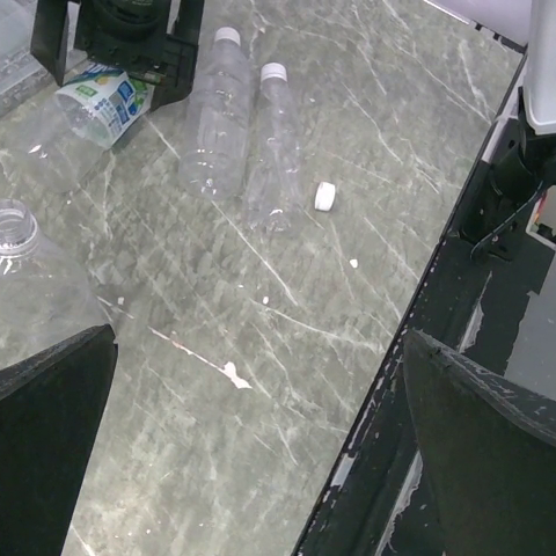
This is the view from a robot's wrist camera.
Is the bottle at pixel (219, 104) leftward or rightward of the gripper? left
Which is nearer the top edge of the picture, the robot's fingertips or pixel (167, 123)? pixel (167, 123)
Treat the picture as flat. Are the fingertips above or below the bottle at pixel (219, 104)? below
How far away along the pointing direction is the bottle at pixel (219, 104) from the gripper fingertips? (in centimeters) 39.0
